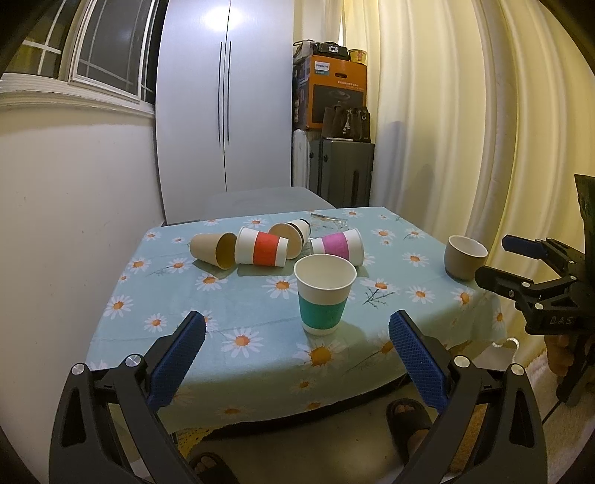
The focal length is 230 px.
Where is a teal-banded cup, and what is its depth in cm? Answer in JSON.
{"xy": [325, 278], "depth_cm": 29.8}
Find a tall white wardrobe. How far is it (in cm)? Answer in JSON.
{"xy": [224, 67], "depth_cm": 116.9}
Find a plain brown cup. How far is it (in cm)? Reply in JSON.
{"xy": [465, 254], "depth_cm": 36.1}
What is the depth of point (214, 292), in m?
0.363
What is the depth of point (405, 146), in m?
1.036
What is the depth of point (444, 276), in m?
0.411
